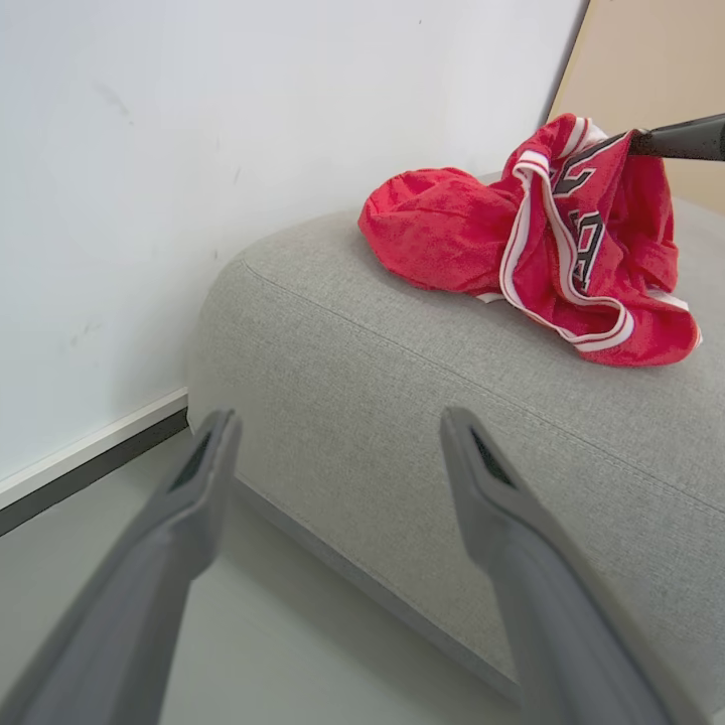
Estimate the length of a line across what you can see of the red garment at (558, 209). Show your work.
Actual span: about 14.5 cm
Edge pixels: (517, 307), (594, 126)
Span in pixels = sqrt((594 - 517)^2 + (307 - 126)^2) = 197 px
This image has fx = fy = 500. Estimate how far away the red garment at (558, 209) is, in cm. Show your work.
Distance from the camera = focal length * actual span / span in pixels = 500 * 14.5 / 197 = 36.8 cm
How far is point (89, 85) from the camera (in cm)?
40.6
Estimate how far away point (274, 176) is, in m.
0.66
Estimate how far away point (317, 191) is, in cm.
74.5
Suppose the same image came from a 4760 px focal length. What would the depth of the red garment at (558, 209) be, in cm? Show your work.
Distance from the camera = focal length * actual span / span in pixels = 4760 * 14.5 / 197 = 350.4 cm
